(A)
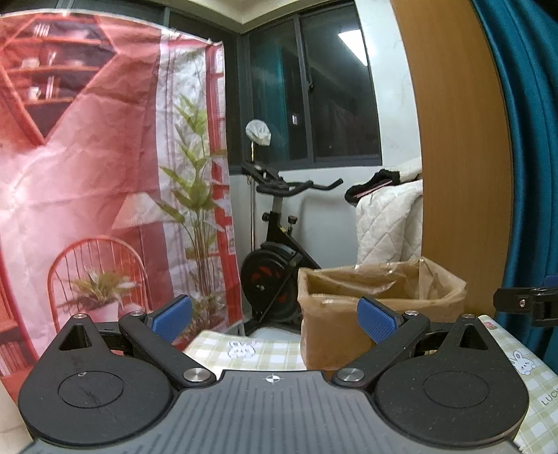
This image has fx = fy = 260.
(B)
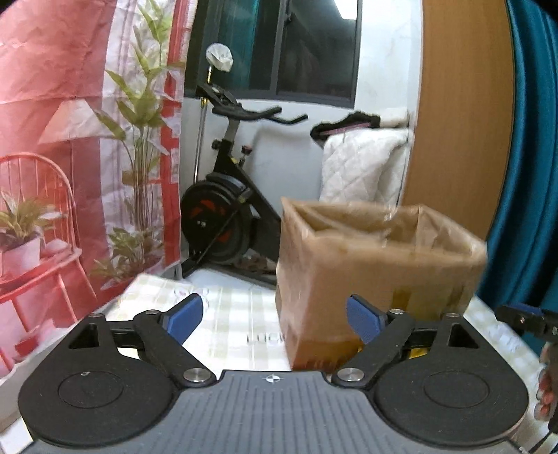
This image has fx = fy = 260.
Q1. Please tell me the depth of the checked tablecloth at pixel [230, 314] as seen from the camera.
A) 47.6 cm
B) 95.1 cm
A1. A) 47.6 cm

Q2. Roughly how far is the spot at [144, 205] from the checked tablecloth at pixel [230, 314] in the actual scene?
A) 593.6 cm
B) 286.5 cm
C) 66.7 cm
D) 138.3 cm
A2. C) 66.7 cm

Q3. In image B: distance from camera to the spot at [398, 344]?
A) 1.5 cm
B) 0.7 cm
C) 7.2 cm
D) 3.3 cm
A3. C) 7.2 cm

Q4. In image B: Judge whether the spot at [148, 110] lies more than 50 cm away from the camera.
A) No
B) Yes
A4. B) Yes

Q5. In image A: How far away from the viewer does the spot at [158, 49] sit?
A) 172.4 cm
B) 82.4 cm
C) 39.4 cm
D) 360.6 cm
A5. B) 82.4 cm

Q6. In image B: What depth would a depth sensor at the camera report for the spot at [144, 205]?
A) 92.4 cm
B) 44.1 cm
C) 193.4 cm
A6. A) 92.4 cm

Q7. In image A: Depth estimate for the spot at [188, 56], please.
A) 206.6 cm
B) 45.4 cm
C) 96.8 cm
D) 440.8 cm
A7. C) 96.8 cm

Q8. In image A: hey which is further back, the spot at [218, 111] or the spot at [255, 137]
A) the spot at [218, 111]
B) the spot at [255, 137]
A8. B) the spot at [255, 137]

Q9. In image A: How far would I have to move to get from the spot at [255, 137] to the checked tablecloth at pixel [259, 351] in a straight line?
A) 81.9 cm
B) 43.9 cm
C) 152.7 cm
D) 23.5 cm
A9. C) 152.7 cm

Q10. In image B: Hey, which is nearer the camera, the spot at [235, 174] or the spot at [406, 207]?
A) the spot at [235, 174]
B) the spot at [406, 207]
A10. B) the spot at [406, 207]

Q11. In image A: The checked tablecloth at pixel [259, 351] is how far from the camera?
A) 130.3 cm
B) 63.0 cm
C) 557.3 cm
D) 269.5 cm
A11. B) 63.0 cm

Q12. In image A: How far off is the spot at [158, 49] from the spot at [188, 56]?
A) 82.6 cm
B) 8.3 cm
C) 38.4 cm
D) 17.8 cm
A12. D) 17.8 cm

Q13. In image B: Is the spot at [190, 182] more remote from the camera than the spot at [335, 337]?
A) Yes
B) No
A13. A) Yes

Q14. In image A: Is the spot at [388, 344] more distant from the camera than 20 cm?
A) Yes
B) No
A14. B) No

